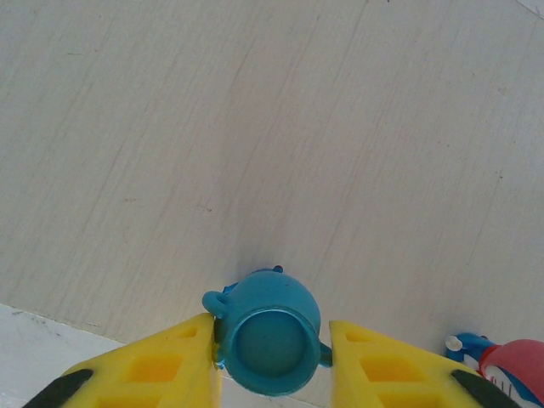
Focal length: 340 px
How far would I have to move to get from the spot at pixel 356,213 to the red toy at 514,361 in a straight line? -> around 0.073 m
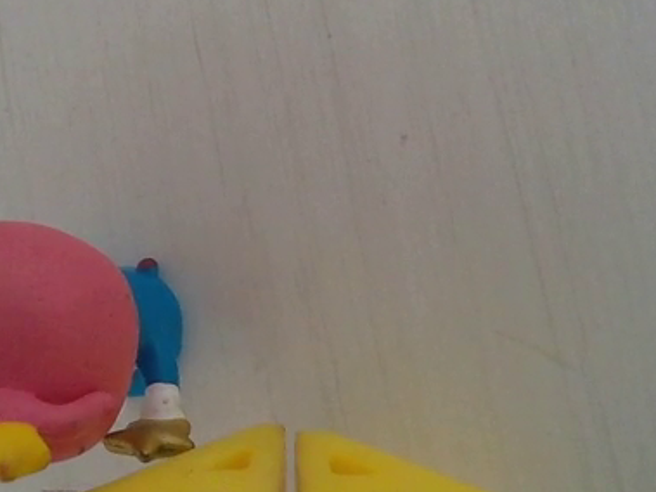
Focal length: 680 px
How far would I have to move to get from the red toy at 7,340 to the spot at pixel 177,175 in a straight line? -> around 0.044 m
